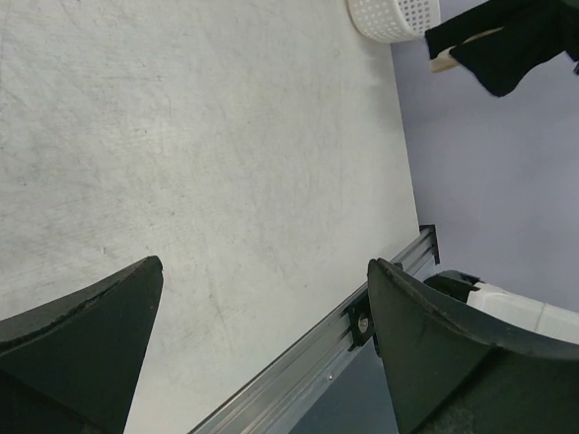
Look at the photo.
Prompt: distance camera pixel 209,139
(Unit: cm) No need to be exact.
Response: Roughly 39 centimetres

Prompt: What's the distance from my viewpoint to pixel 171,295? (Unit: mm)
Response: Roughly 339 millimetres

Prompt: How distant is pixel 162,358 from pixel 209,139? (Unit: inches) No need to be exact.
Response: Roughly 8 inches

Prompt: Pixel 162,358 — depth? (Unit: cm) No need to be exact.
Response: Roughly 33 centimetres

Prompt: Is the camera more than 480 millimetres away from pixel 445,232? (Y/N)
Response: Y

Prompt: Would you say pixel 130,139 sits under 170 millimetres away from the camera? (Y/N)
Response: N

